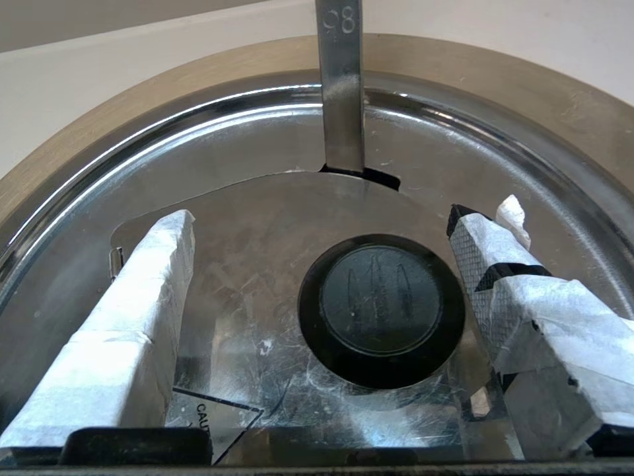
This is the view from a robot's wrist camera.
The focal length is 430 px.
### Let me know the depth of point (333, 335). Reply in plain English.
In camera coordinates, point (333, 335) has a depth of 113 millimetres.

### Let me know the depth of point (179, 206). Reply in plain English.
In camera coordinates, point (179, 206) has a depth of 147 millimetres.

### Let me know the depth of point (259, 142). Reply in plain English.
In camera coordinates, point (259, 142) has a depth of 175 millimetres.

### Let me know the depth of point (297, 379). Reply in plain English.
In camera coordinates, point (297, 379) has a depth of 111 millimetres.

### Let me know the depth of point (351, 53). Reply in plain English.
In camera coordinates, point (351, 53) has a depth of 145 millimetres.

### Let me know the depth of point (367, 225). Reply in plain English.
In camera coordinates, point (367, 225) has a depth of 135 millimetres.

